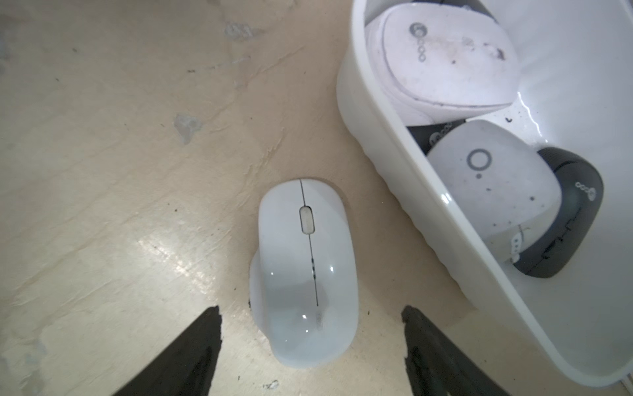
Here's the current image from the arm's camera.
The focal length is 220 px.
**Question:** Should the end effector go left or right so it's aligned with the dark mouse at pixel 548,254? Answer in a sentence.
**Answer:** Relative to the end effector, the dark mouse at pixel 548,254 falls on the right.

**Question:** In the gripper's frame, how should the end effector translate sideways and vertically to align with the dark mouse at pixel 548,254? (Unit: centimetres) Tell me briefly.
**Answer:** Shift 17.9 cm right and 2.5 cm down.

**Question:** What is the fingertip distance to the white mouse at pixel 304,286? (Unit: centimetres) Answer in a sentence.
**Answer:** The gap from the gripper tips to the white mouse at pixel 304,286 is around 3.0 cm.

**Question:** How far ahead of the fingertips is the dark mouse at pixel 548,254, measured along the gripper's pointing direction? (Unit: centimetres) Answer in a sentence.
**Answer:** Along the gripper's pointing direction, the dark mouse at pixel 548,254 lies ahead of the fingertips by 7.1 cm.

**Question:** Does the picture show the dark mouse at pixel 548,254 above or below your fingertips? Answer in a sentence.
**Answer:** In the picture, the dark mouse at pixel 548,254 is above the fingertips.

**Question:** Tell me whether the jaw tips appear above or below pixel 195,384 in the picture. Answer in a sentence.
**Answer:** The jaw tips appear above pixel 195,384 in the picture.

